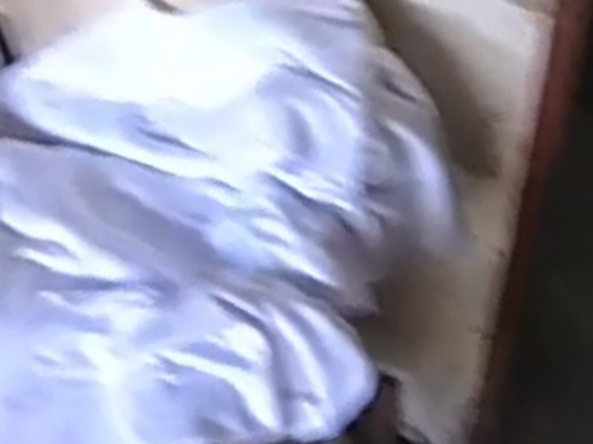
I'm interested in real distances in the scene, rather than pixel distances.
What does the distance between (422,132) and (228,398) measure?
27.2 cm

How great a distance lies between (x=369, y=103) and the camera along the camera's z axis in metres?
0.959

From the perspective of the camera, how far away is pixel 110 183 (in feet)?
3.563

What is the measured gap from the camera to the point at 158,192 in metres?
1.083

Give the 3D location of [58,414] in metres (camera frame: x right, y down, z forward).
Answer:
(-0.201, 0.163, 1.023)

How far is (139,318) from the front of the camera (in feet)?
3.121

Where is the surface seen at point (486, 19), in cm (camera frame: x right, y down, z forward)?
(15.9, -17.0, 101.9)

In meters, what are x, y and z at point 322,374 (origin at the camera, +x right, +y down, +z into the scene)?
(0.019, 0.114, 0.904)

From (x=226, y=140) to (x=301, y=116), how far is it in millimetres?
167

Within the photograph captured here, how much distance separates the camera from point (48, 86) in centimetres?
117.0

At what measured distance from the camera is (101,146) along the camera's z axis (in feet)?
3.790

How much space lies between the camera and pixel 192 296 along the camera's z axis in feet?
3.083

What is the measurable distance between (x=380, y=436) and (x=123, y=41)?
27.10 inches

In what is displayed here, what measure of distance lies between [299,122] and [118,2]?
0.879 ft

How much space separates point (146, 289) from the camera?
97.7cm

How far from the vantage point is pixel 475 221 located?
47.27 inches

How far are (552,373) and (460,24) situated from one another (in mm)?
691
